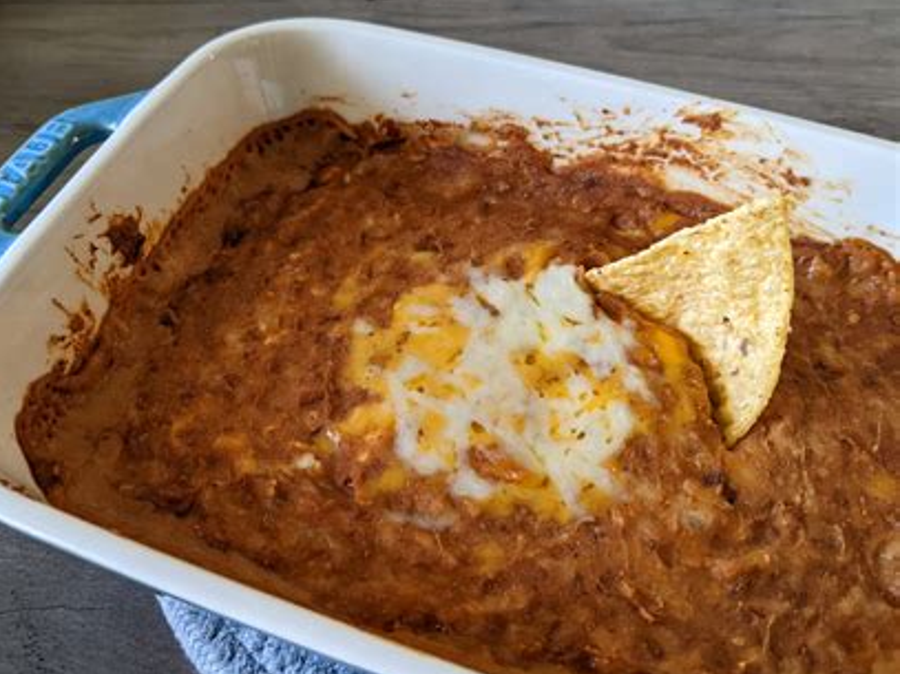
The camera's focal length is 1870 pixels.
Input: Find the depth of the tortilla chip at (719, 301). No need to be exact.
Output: 61 cm
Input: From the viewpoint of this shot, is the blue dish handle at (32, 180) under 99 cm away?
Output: yep
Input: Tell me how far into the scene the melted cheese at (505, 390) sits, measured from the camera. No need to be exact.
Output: 60 cm
